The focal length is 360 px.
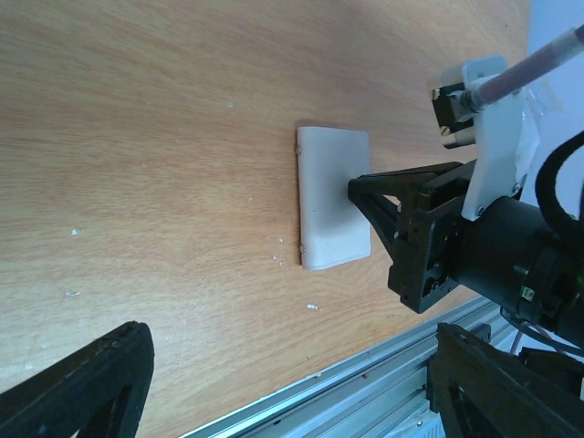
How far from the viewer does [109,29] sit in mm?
172

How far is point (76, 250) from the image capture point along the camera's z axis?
16.8 cm

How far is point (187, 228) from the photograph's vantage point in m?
0.21

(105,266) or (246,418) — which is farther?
(246,418)

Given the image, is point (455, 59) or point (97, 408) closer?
point (97, 408)

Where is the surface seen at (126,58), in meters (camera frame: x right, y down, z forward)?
(-0.082, -0.079, 0.178)

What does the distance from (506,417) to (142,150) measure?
0.602 feet

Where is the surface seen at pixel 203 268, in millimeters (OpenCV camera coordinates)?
(-51, 32, 215)

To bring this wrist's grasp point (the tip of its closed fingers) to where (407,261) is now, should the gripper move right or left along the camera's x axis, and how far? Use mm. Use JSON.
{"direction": "right", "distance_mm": 65}

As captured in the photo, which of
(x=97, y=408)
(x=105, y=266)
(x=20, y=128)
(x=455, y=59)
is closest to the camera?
(x=97, y=408)

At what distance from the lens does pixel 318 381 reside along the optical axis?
0.973 feet

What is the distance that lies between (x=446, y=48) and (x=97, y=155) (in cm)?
41.3

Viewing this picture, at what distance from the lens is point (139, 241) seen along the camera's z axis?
188 mm

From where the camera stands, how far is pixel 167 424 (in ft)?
0.67

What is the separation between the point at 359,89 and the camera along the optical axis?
31.0 cm

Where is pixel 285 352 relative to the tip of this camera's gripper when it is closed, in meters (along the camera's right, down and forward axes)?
(-0.004, 0.068, 0.171)

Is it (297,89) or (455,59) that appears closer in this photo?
(297,89)

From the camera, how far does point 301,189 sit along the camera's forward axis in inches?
10.38

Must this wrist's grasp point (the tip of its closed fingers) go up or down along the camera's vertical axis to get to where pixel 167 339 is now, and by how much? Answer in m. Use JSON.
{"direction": "down", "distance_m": 0.036}

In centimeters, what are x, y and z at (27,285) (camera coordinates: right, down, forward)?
(-11.5, 3.0, 15.6)

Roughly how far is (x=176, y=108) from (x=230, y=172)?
0.05 metres

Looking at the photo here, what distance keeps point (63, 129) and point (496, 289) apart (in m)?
0.22

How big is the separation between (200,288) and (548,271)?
0.18 metres

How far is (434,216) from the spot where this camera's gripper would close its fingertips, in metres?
0.11

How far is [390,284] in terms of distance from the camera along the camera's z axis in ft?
0.70

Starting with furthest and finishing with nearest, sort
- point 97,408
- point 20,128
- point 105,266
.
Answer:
point 105,266 → point 20,128 → point 97,408

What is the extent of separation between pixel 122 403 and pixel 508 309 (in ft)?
0.59
